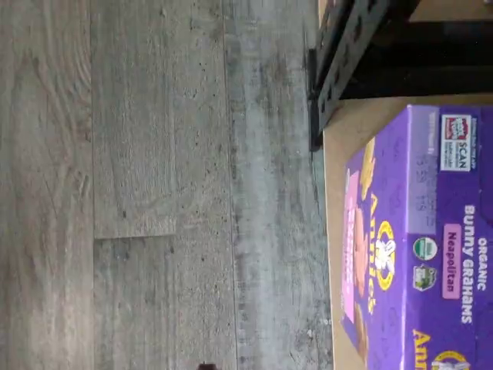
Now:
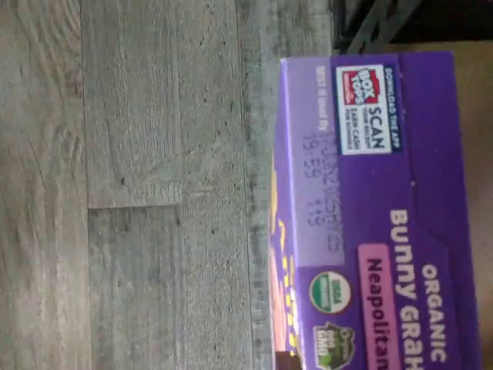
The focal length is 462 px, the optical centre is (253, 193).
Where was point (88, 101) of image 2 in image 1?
[96, 145]
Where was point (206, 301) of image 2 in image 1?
[195, 321]
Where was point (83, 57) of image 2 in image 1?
[93, 108]
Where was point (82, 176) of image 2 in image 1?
[90, 210]
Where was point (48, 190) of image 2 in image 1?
[59, 222]
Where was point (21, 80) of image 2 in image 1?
[39, 127]
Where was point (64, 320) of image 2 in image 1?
[70, 337]
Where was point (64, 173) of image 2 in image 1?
[74, 207]
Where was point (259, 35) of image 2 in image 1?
[244, 88]
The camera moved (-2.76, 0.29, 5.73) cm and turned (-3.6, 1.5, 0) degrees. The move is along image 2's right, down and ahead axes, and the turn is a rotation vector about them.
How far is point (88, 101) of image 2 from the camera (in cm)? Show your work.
Same point in image 1: (96, 145)
Lens distortion: small
With the camera's turn undone = (96, 145) rotated by (3.6, -1.5, 0) degrees = (81, 115)
Disparity in y = 115 − 101 = 14 px
Pixels from centre = 115 − 193 = -78 px
Depth = (focal length × move down − pixels from centre × move ahead) / disparity = (462 × 0.29 − (-78) × 5.73) / 14 = (133.98 − (-446.94)) / 14 = 580.92 / 14 = 41.5 cm
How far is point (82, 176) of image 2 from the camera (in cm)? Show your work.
Same point in image 1: (90, 210)
Lens distortion: small
With the camera's turn undone = (90, 210) rotated by (3.6, -1.5, 0) degrees = (76, 181)
Disparity in x = 76 − 82 = -6 px, too small to triangulate
Depth ≈ 41.8 cm
